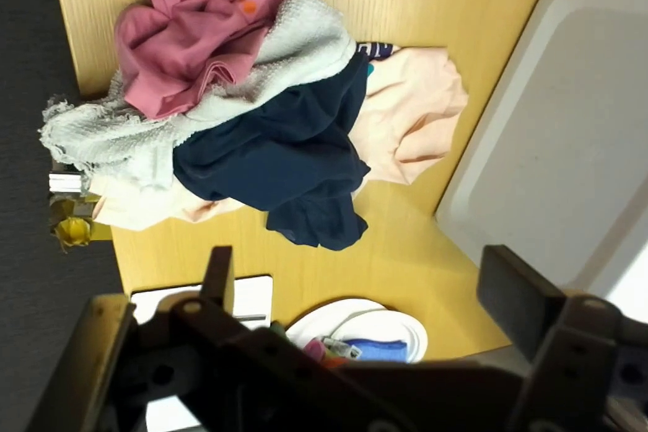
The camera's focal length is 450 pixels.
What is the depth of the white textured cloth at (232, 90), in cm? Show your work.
Real span ≈ 31.1 cm
Edges: (69, 163), (351, 39)
Apparent span = sqrt((351 - 69)^2 + (163 - 39)^2) = 308 px
Depth = focal length * real span / apparent span = 450 * 31.1 / 308 = 45.4 cm
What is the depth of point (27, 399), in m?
1.684
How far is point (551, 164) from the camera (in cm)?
49.5
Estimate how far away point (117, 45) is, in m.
0.428
